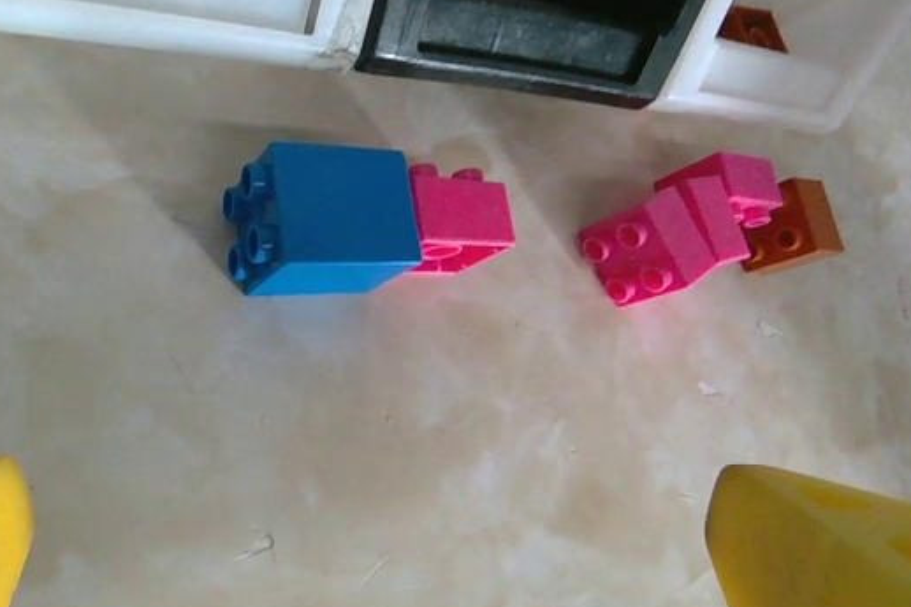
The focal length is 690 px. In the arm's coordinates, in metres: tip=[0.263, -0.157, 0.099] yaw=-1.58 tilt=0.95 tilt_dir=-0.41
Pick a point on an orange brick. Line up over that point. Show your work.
Orange brick: pixel (797, 222)
Going straight down, the gripper lands at: (193, 509)
Error right in the image ≈ 0.220 m
Error up in the image ≈ 0.109 m
Image right, in the arm's axes = (cos(yaw), sin(yaw)) = (cos(-1.58), sin(-1.58)) = (-0.009, -1.000)
Image up, in the arm's axes = (-sin(yaw), cos(yaw)) = (1.000, -0.009)
Move = error right × image right + error up × image up = 0.220 × (-0.009, -1.000) + 0.109 × (1.000, -0.009) = (0.107, -0.221) m
Target = tip + move = (0.263, -0.157) + (0.107, -0.221) = (0.370, -0.378) m
Length of the move = √(0.107² + (-0.221)²) = 0.246 m
Lined up before moving (within 0.02 m)? 0.246 ≥ 0.02, so no
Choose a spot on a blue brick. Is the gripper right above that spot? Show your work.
Blue brick: pixel (326, 220)
Going straight down, the gripper lands at: (193, 509)
Error right in the image ≈ 0.016 m
Error up in the image ≈ 0.066 m
Image right, in the arm's axes = (cos(yaw), sin(yaw)) = (cos(-1.58), sin(-1.58)) = (-0.009, -1.000)
Image up, in the arm's axes = (-sin(yaw), cos(yaw)) = (1.000, -0.009)
Move = error right × image right + error up × image up = 0.016 × (-0.009, -1.000) + 0.066 × (1.000, -0.009) = (0.066, -0.017) m
Target = tip + move = (0.263, -0.157) + (0.066, -0.017) = (0.329, -0.174) m
Length of the move = √(0.066² + (-0.017)²) = 0.068 m
Lined up (within 0.02 m)? 0.068 ≥ 0.02, so no
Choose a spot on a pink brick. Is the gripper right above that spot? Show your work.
Pink brick: pixel (458, 220)
Going straight down, the gripper lands at: (193, 509)
Error right in the image ≈ 0.055 m
Error up in the image ≈ 0.074 m
Image right, in the arm's axes = (cos(yaw), sin(yaw)) = (cos(-1.58), sin(-1.58)) = (-0.009, -1.000)
Image up, in the arm's axes = (-sin(yaw), cos(yaw)) = (1.000, -0.009)
Move = error right × image right + error up × image up = 0.055 × (-0.009, -1.000) + 0.074 × (1.000, -0.009) = (0.074, -0.056) m
Target = tip + move = (0.263, -0.157) + (0.074, -0.056) = (0.337, -0.213) m
Length of the move = √(0.074² + (-0.056)²) = 0.093 m
Lined up (within 0.02 m)? 0.093 ≥ 0.02, so no
